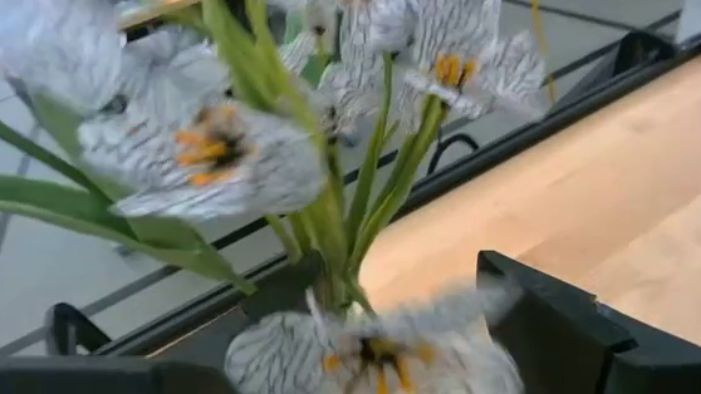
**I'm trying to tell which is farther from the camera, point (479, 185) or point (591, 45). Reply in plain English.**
Depth comparison of point (479, 185) and point (591, 45): the farther is point (591, 45).

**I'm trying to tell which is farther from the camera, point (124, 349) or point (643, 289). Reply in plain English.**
Depth comparison of point (124, 349) and point (643, 289): the farther is point (124, 349).

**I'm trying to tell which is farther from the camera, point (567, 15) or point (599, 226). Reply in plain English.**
Depth comparison of point (567, 15) and point (599, 226): the farther is point (567, 15).

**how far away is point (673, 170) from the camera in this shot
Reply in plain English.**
In this image, the depth of point (673, 170) is roughly 40.2 centimetres.

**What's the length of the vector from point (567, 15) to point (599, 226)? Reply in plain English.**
Measured point to point, point (567, 15) and point (599, 226) are 292.3 centimetres apart.

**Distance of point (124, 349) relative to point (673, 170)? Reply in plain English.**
Straight-line distance, point (673, 170) to point (124, 349): 56.3 centimetres.

